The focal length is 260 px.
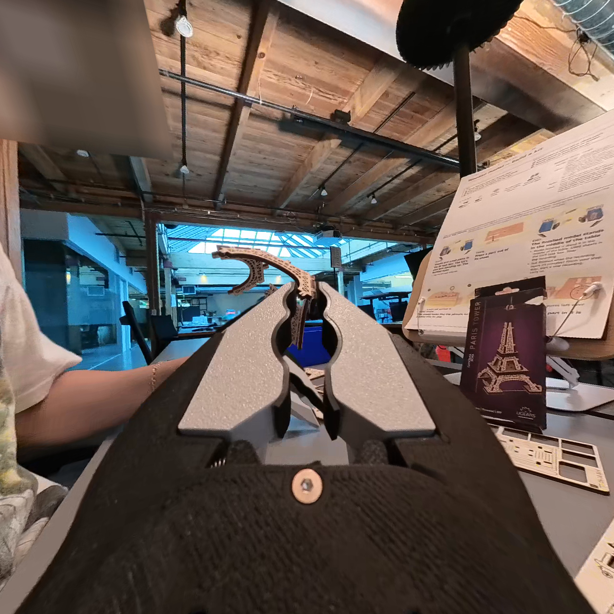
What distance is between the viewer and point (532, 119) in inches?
103.06

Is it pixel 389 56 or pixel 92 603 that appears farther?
pixel 389 56

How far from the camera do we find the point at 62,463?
0.39 metres

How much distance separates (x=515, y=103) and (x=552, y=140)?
284.8cm

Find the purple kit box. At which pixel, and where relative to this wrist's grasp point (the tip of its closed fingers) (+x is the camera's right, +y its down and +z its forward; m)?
(508,358), offset (0.265, 0.083, 0.186)

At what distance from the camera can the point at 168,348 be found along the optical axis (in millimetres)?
1352

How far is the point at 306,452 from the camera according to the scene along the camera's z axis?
0.28m

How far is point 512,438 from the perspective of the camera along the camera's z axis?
28.2 centimetres

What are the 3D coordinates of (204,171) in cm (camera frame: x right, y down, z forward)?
(-176.9, -234.3, 444.5)

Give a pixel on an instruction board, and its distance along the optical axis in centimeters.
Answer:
[531,249], 41.3 centimeters

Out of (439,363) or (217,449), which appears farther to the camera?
(439,363)

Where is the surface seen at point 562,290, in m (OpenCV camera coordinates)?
(0.351, -0.023, 0.354)

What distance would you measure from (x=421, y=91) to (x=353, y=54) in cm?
98.8

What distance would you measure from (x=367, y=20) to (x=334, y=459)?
199.3 cm

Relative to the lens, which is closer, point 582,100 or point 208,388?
point 208,388

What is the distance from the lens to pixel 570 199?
0.40 m

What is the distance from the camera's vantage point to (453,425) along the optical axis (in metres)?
0.06

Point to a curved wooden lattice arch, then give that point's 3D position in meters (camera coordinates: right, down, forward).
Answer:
(262, 265), at (-0.027, -0.025, 0.157)

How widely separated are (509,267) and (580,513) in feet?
1.17

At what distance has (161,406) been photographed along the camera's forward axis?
69mm
